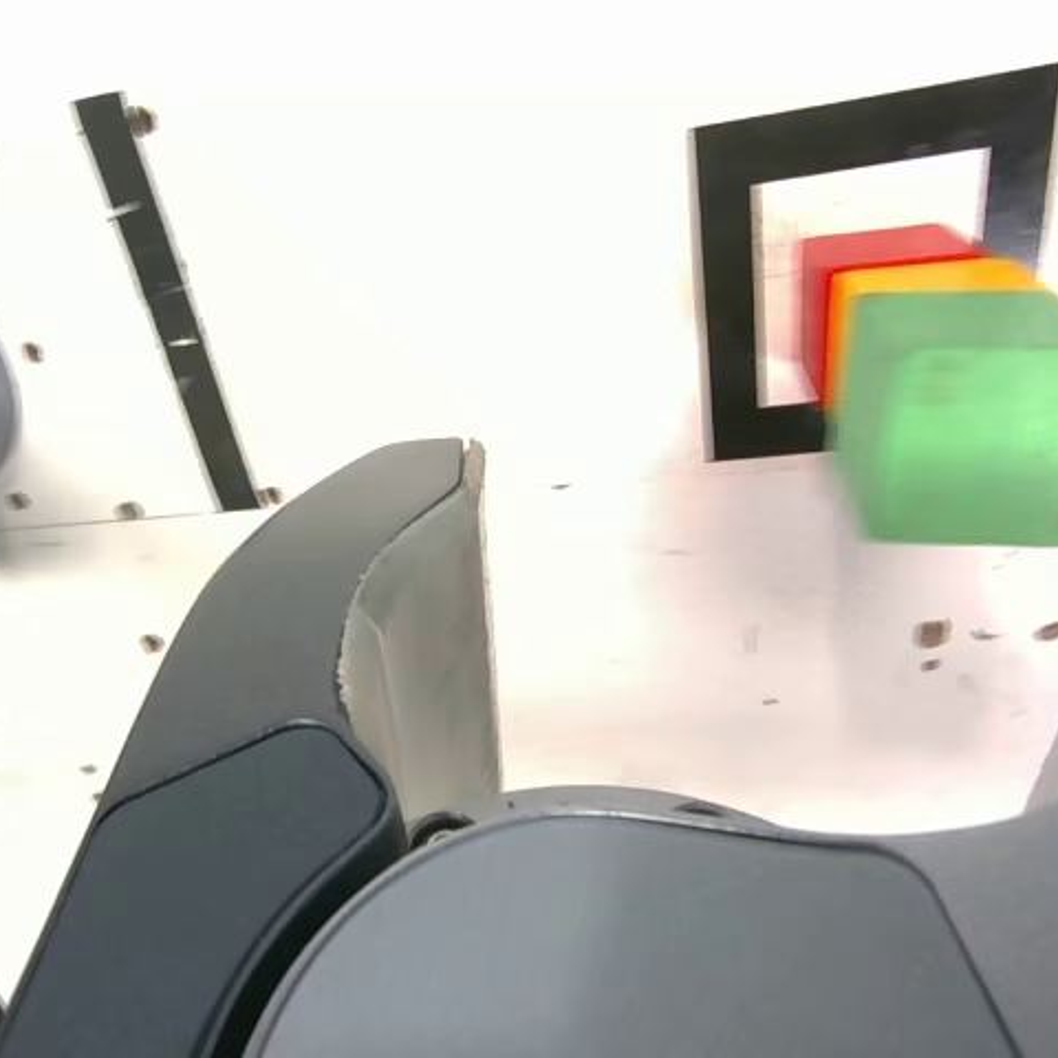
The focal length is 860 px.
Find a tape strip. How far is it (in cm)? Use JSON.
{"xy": [170, 298], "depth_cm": 30.3}
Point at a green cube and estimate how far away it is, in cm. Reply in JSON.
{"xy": [975, 417], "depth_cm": 15.6}
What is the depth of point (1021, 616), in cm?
30.5
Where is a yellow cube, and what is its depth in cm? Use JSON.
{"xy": [922, 281], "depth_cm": 20.0}
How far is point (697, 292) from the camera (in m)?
0.27
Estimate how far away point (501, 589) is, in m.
0.34
